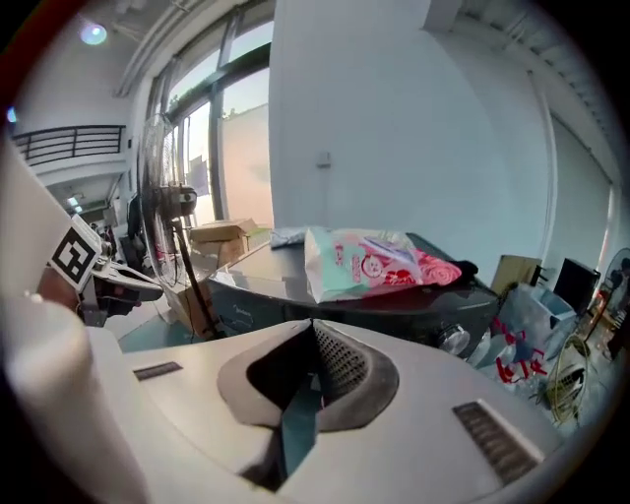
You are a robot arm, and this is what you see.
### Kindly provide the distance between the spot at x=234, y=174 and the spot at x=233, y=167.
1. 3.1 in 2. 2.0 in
1. 3.1 in

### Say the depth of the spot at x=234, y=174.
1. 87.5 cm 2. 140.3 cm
2. 140.3 cm

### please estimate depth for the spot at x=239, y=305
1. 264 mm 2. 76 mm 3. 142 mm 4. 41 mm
1. 264 mm

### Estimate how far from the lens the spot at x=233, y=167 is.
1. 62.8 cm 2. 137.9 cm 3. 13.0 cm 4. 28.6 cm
2. 137.9 cm

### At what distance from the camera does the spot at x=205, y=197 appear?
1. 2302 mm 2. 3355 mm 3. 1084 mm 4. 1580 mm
4. 1580 mm

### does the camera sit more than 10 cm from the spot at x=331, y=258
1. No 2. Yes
2. Yes

